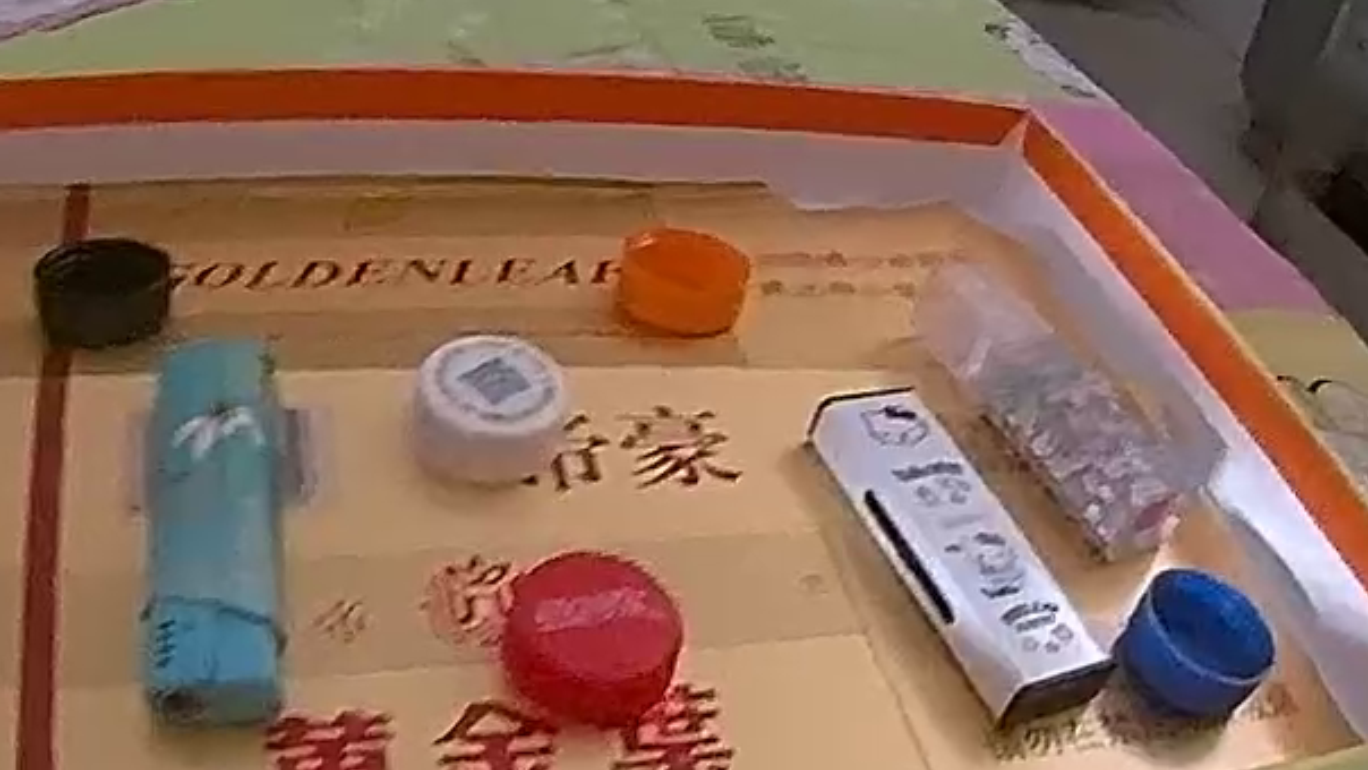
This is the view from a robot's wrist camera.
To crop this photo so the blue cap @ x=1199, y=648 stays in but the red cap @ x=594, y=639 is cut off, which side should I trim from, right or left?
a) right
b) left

b

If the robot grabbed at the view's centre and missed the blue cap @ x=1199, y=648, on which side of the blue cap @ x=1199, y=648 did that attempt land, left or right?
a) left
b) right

a

